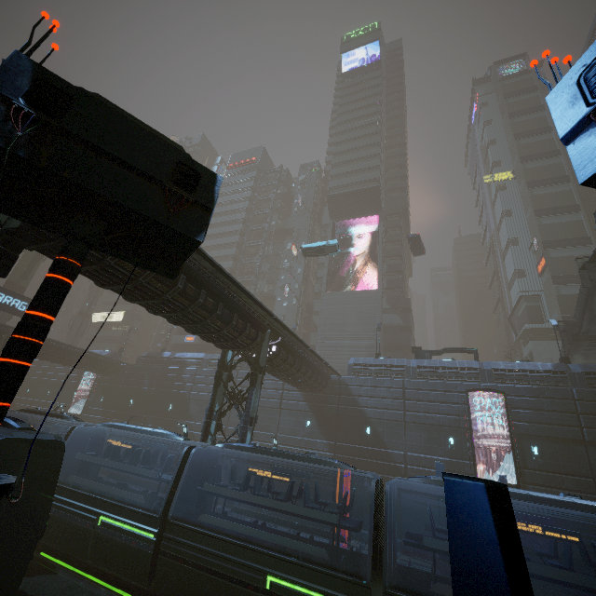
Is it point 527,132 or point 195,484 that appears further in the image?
point 527,132

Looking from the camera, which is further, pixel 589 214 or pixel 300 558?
pixel 589 214

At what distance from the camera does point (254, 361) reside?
18219 millimetres

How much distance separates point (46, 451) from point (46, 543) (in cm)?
985

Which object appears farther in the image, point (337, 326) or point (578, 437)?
point (337, 326)

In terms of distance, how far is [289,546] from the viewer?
10.1 metres

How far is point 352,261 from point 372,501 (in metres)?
64.0

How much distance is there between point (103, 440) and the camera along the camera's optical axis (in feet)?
58.3

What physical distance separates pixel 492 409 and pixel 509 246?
36.8 metres

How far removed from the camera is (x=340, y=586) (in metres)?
8.98

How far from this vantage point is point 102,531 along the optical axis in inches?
500

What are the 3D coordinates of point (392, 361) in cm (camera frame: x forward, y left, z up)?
(2902, -920, -621)

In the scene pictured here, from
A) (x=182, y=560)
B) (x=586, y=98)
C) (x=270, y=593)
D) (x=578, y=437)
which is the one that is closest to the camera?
(x=586, y=98)

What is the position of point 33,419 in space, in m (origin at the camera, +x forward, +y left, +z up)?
(43.72, 38.87, -17.83)

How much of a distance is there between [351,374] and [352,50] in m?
73.6

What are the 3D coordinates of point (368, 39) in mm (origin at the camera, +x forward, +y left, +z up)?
(65500, -15454, 56801)

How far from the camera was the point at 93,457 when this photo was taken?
14.9 m

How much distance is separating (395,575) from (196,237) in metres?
13.4

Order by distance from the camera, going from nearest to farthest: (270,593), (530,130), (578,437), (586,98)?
1. (586,98)
2. (270,593)
3. (578,437)
4. (530,130)

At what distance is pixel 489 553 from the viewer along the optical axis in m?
1.56

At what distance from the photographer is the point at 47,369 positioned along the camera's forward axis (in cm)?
4781

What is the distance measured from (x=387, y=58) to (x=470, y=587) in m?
99.1

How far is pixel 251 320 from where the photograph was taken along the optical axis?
16938 millimetres
